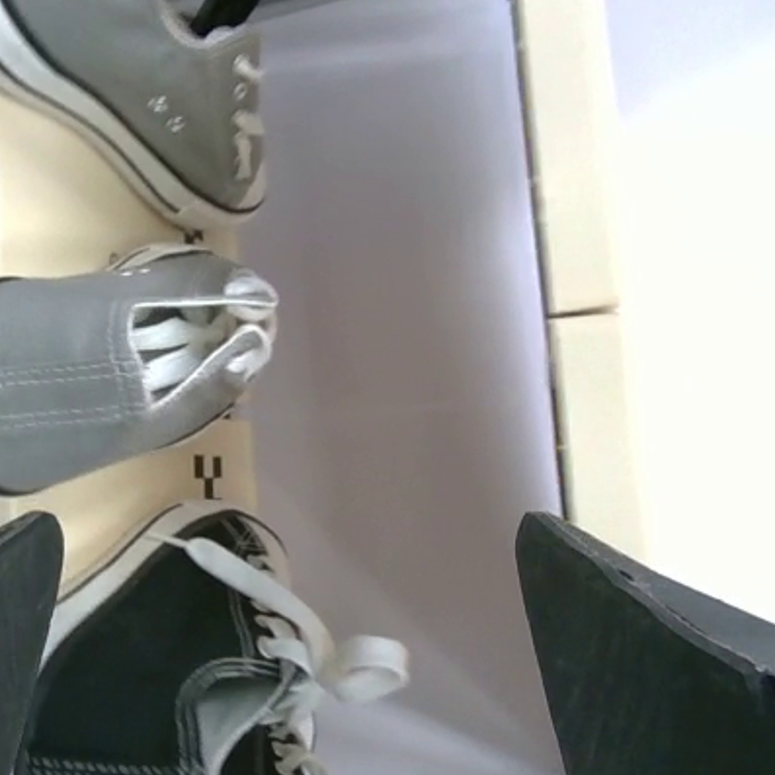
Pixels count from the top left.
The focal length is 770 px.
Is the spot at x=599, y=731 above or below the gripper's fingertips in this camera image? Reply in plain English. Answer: In the camera image, the spot at x=599, y=731 is below the gripper's fingertips.
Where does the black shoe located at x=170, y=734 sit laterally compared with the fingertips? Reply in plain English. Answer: The off-center distance of the black shoe located at x=170, y=734 from the gripper centerline is 3.4 cm to the left.
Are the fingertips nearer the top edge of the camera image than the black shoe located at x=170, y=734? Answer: Yes.
